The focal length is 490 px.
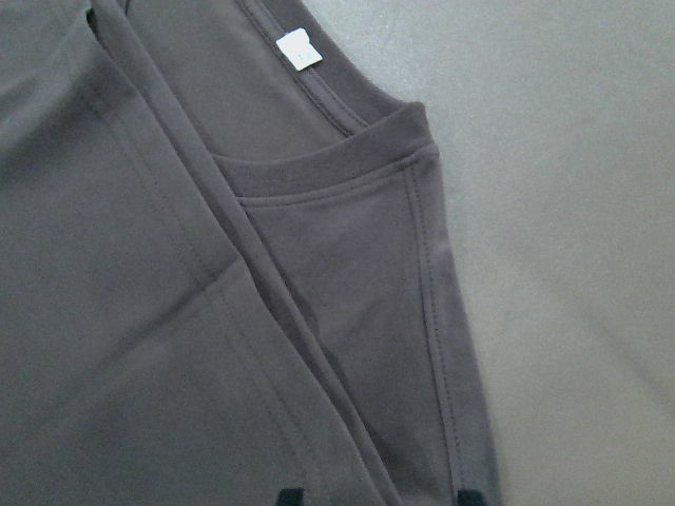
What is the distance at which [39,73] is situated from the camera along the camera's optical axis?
22.8 centimetres

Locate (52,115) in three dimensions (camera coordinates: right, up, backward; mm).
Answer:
(-129, 61, -220)

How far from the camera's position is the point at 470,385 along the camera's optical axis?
6.52 inches

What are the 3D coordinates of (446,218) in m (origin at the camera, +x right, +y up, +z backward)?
(0.040, 0.012, -0.181)

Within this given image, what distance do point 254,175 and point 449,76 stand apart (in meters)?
0.09

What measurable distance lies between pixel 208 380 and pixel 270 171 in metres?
0.08

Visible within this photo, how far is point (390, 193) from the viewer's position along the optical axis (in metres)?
0.19

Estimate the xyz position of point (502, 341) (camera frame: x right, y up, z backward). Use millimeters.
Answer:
(56, -31, -168)

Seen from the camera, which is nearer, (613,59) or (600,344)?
(600,344)

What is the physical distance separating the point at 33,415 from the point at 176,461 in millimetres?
62

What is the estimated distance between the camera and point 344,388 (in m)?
0.17

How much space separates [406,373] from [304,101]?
0.12 m

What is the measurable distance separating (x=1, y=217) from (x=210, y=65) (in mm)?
113

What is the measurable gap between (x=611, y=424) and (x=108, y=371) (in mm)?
179

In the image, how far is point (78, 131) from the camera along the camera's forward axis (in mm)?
216

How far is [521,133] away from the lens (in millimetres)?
185

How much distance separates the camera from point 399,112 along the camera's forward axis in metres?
0.19

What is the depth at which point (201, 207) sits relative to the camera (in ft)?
0.65

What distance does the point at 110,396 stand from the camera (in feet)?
0.61

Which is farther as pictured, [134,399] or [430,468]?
[134,399]
